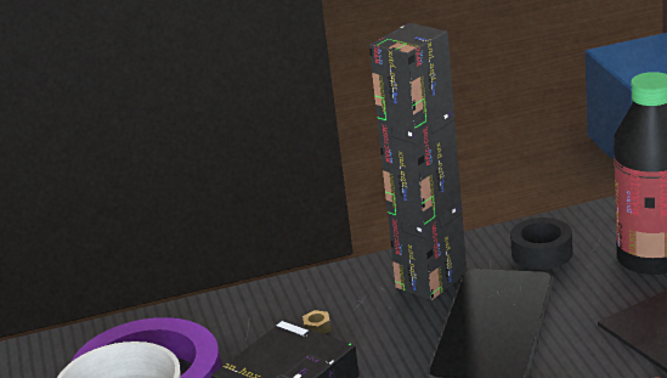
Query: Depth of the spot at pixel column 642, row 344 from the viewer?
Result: 100.2cm.
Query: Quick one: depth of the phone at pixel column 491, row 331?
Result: 103.0cm.
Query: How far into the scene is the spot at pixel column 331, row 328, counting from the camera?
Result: 107.1cm.
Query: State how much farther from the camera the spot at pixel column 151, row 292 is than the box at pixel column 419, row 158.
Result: 165.7cm.
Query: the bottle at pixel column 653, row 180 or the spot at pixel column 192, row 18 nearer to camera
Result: The bottle at pixel column 653, row 180.
